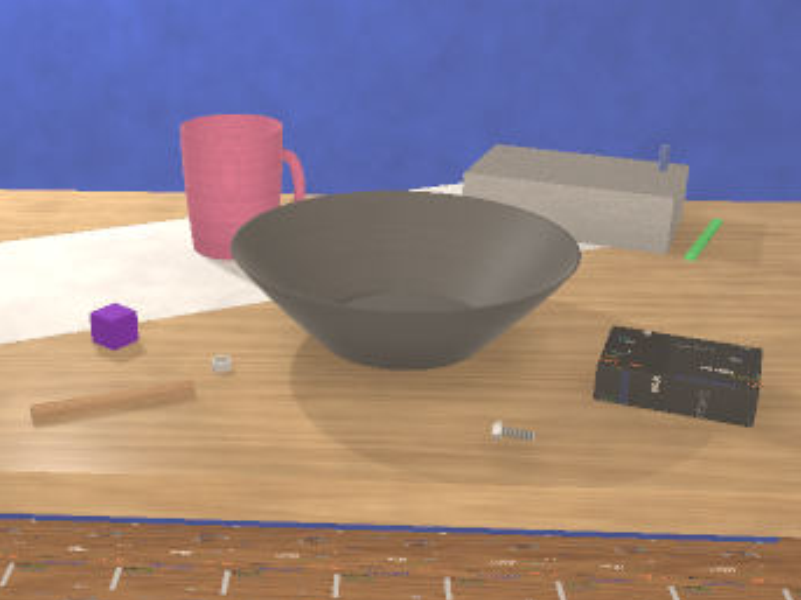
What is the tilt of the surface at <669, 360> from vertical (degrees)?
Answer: around 90 degrees
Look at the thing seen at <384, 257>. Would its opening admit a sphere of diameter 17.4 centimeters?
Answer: yep
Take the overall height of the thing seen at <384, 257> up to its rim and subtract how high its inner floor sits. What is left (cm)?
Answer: around 6.5 centimeters
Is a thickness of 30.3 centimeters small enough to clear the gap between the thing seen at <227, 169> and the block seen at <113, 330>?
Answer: nope
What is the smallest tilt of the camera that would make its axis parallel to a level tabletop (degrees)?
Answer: around 23 degrees
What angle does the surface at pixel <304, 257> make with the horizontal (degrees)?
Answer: around 48 degrees
